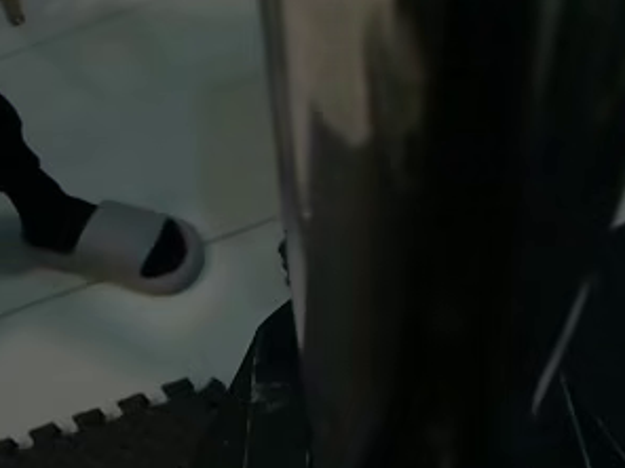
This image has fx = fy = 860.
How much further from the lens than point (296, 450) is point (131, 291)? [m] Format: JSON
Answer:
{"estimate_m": 0.898}
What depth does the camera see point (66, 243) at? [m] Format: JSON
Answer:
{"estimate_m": 0.966}
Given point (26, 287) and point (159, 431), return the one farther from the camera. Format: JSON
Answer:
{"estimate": "point (26, 287)"}
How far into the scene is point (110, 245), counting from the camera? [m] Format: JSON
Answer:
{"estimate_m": 0.944}
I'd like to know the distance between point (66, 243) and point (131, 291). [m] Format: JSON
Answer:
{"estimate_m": 0.092}
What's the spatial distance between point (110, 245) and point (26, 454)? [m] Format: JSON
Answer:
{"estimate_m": 0.234}
